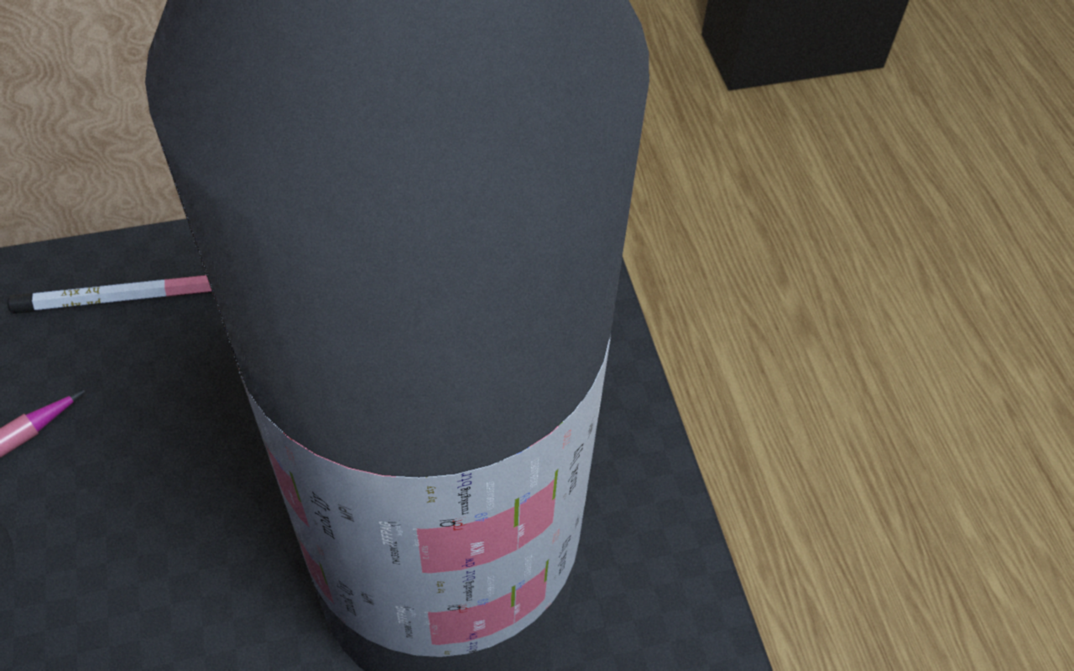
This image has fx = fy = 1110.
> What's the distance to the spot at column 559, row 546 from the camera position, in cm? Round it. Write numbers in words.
Thirty-one centimetres
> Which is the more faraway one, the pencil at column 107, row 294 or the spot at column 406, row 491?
The pencil at column 107, row 294
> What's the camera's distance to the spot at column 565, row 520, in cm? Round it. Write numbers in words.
Thirty centimetres
